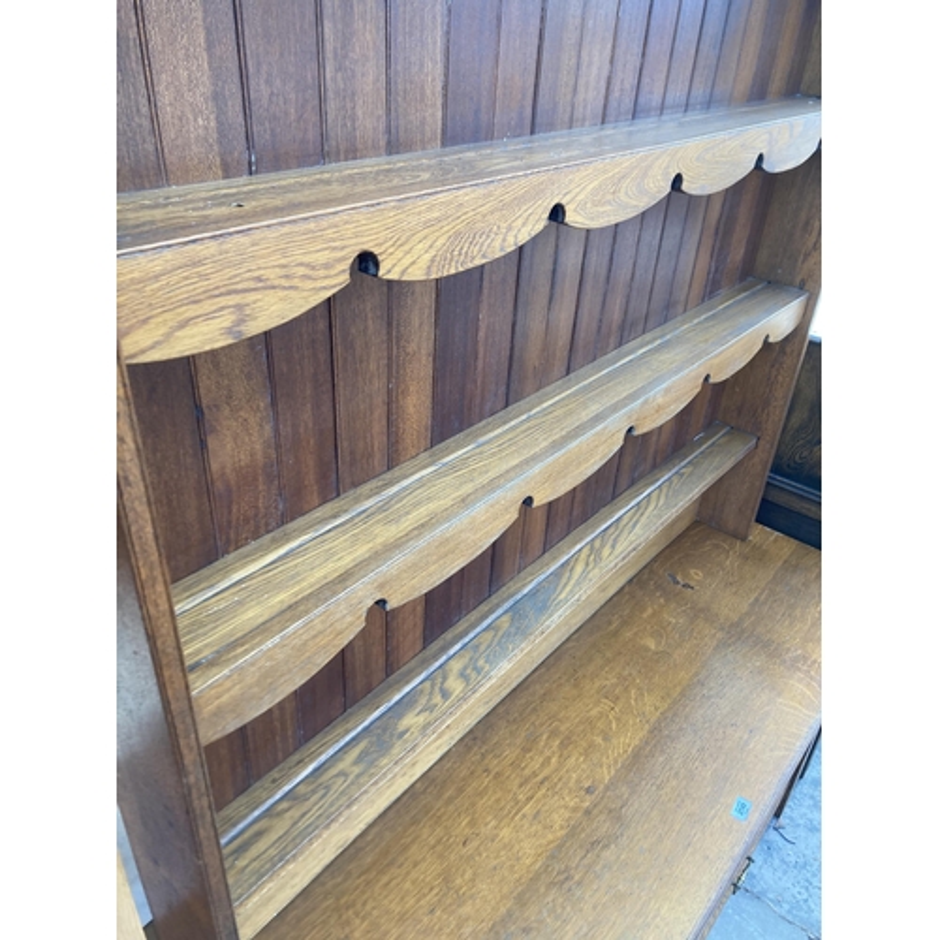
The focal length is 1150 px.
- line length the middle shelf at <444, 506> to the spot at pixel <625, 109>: 2.1 feet
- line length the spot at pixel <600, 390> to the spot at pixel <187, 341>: 3.1 feet
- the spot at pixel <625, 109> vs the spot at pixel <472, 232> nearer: the spot at pixel <472, 232>
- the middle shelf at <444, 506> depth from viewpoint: 4.9 feet
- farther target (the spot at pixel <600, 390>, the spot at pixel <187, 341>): the spot at pixel <600, 390>
